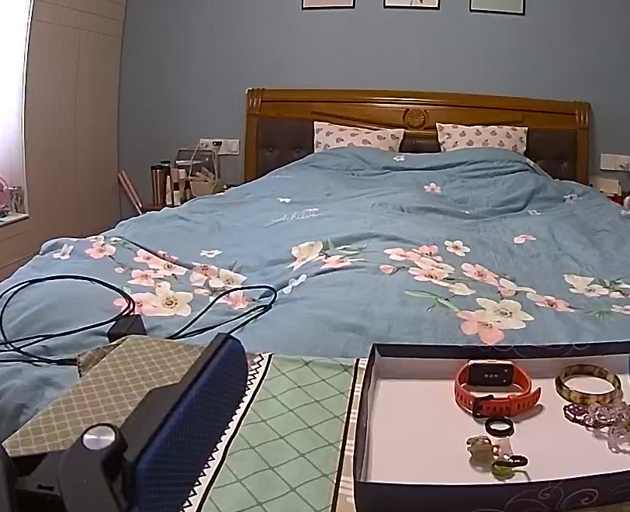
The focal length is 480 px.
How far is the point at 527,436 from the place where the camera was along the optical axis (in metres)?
0.325

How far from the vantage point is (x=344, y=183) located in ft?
6.084

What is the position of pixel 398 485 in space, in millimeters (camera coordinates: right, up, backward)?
(41, -134, -253)

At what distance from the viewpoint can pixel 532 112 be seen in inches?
84.04

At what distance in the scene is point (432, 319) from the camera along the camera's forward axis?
0.659 meters

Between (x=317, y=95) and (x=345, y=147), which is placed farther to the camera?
(x=317, y=95)

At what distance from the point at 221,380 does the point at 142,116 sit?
2980 millimetres

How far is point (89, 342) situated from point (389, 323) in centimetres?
46.8

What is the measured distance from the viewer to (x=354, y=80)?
239.0cm

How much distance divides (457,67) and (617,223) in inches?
51.90

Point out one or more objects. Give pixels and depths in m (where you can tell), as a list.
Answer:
- purple bead bracelet (611, 418)
- shallow dark-blue box lid (510, 499): 0.245 m
- black cable (45, 321)
- orange smartwatch (499, 387)
- brown bangle (588, 383)
- black ring (499, 426)

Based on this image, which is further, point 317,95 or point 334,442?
point 317,95

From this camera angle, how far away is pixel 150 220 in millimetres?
1338

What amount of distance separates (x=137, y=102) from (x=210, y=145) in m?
0.607

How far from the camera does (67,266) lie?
943mm

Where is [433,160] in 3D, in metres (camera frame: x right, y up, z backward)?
(0.525, 0.429, -2.063)

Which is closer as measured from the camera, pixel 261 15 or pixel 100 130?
pixel 261 15

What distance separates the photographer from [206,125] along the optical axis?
2.657 metres
